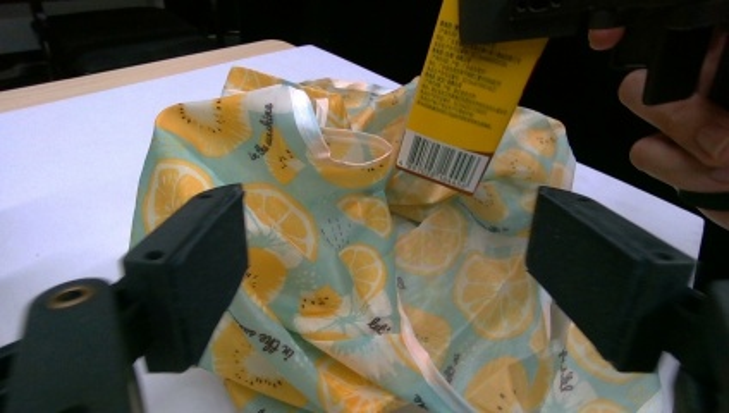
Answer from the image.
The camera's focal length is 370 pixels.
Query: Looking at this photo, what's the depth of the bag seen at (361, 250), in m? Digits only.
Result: 0.169
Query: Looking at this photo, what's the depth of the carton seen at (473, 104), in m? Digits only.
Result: 0.151
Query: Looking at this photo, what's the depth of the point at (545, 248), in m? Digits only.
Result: 0.093
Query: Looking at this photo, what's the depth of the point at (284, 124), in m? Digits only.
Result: 0.147
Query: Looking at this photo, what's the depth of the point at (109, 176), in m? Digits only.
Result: 0.280
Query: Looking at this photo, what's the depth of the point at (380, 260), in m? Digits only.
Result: 0.166
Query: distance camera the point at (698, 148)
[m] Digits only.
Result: 0.158
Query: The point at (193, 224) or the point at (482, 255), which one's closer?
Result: point at (193, 224)
